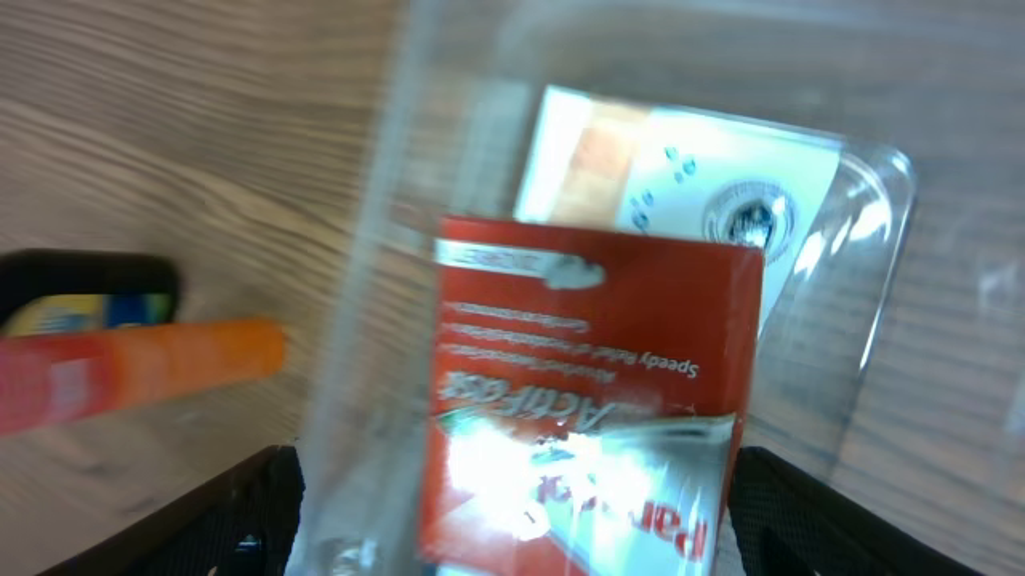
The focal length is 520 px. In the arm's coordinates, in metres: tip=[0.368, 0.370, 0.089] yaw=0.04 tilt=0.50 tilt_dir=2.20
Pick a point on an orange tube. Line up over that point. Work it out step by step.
Orange tube: at (80, 375)
Spot straight below the gripper: (537, 439)
Gap right in the picture ≈ -0.142 m
Gap up in the picture ≈ 0.007 m
Picture right, in the arm's axes = (cos(yaw), sin(yaw)) = (cos(0.04), sin(0.04)) = (0.999, 0.040)
Picture up, in the arm's axes = (-sin(yaw), cos(yaw)) = (-0.040, 0.999)
Move = gap right · picture right + gap up · picture up = -0.142 · (0.999, 0.040) + 0.007 · (-0.040, 0.999) = (-0.142, 0.001) m
Goal = tip + move = (0.368, 0.370) + (-0.142, 0.001) = (0.226, 0.371) m
Length of the move = √((-0.142)² + 0.001²) = 0.142 m
Already lined up (within 0.02 m)? 0.142 ≥ 0.02, so no
